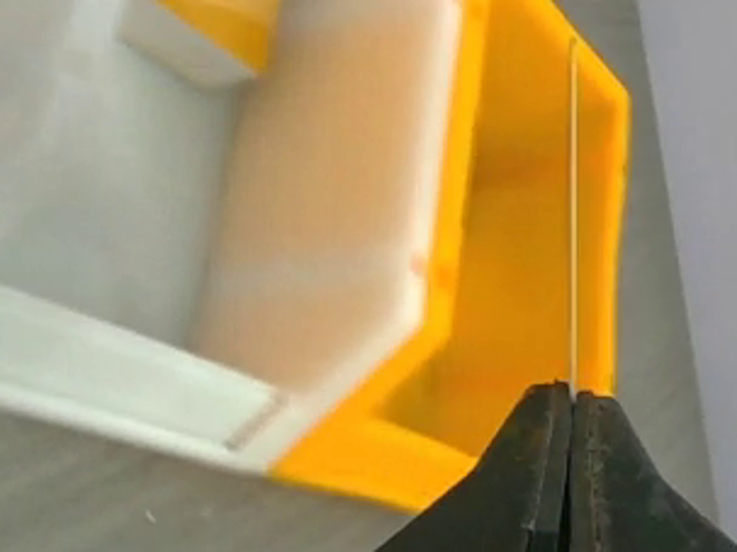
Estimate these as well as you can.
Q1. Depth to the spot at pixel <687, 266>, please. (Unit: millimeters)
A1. About 697 millimeters.

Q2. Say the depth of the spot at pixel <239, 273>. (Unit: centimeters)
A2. 32.8 centimeters or so.

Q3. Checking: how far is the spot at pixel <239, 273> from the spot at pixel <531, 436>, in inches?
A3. roughly 8.4 inches

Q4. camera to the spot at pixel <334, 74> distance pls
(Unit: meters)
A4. I'd say 0.336 meters.

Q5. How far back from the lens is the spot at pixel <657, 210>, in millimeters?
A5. That's 641 millimeters.

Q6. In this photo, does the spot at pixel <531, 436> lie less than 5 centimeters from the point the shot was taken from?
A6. no

